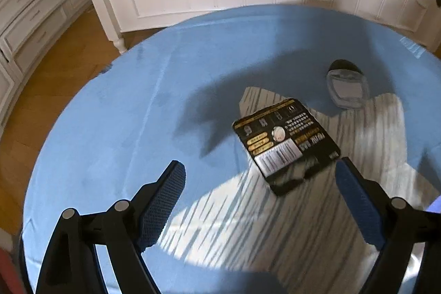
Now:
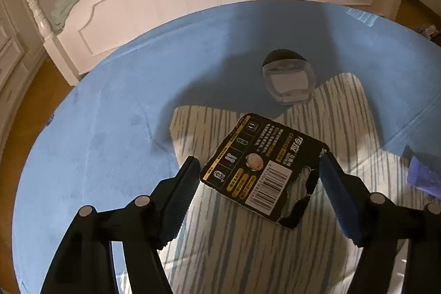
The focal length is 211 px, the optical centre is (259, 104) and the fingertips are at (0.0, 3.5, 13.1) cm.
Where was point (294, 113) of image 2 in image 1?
[347, 116]
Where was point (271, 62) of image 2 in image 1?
[336, 69]
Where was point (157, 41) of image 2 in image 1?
[231, 23]
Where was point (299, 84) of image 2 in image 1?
[355, 93]
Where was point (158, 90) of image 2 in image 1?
[231, 67]
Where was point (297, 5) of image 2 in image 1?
[352, 21]
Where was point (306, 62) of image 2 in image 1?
[362, 75]
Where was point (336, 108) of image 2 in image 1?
[379, 120]
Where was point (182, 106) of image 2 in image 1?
[253, 87]
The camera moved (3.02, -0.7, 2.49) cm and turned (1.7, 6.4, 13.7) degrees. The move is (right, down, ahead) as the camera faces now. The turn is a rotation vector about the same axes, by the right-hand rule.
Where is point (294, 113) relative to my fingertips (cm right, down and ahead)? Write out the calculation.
Same point in image 1: (347, 116)
Lens distortion: too large to triangulate
Depth ≈ 14.5 cm
Right of the camera = (x - centre x) * depth / focal length = (294 - 259) * 14.5 / 211 = 2.4 cm
Down from the camera = (y - centre y) * depth / focal length = (113 - 104) * 14.5 / 211 = 0.6 cm
From the fingertips = (right, down, depth) - fingertips = (2.4, 0.6, 14.5) - (0.0, 3.5, 13.1) = (2.4, -2.9, 1.4) cm
Between the fingers? no
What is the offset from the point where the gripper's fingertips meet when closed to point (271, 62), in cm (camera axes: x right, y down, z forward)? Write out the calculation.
Same point in image 1: (336, 69)
Lens distortion: too large to triangulate
Depth ≈ 16.6 cm
Right of the camera = (x - centre x) * depth / focal length = (271 - 259) * 16.6 / 211 = 0.9 cm
Down from the camera = (y - centre y) * depth / focal length = (62 - 104) * 16.6 / 211 = -3.3 cm
From the fingertips = (right, down, depth) - fingertips = (0.9, -3.3, 16.6) - (0.0, 3.5, 13.1) = (0.9, -6.8, 3.5) cm
Between the fingers? no
